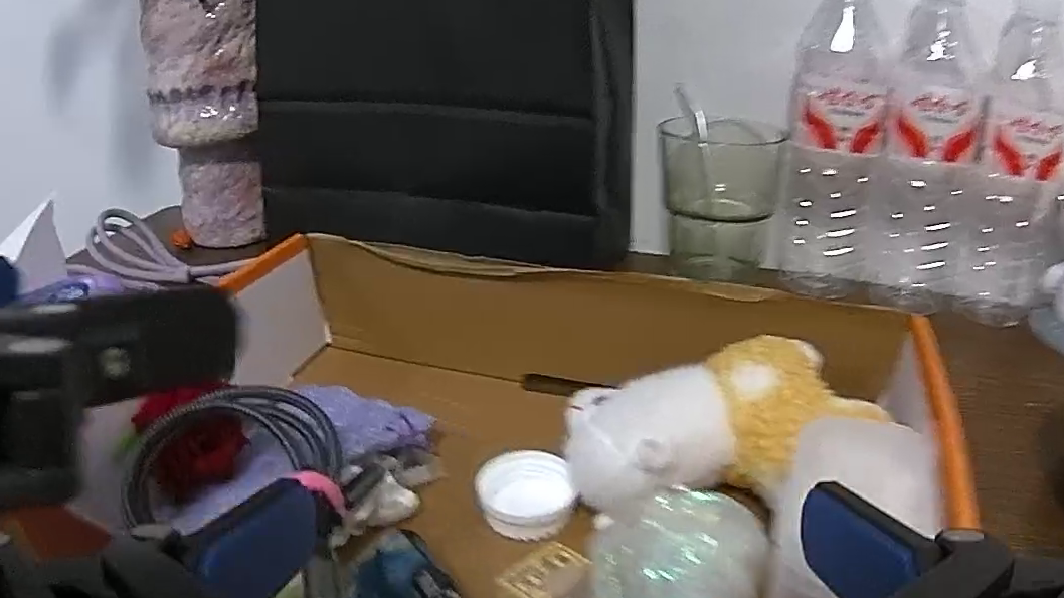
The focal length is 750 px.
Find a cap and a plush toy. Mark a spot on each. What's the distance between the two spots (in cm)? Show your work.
Cap: pixel (525, 491), depth ~ 29.8 cm
Plush toy: pixel (699, 421), depth ~ 28.8 cm
Difference across the image ~ 7.5 cm
Depth difference = 29.8 - 28.8 = 1.0 cm
Straight-line distance = sqrt(difference across the image**2 + depth difference**2) = sqrt(7.5**2 + 1.0**2) = 7.6 cm
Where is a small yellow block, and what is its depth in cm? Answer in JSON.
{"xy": [543, 582], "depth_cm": 25.8}
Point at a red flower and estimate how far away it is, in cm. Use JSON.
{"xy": [196, 441], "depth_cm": 28.8}
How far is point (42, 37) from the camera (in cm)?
71.0
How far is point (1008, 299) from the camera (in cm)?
45.8
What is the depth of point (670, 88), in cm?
52.1
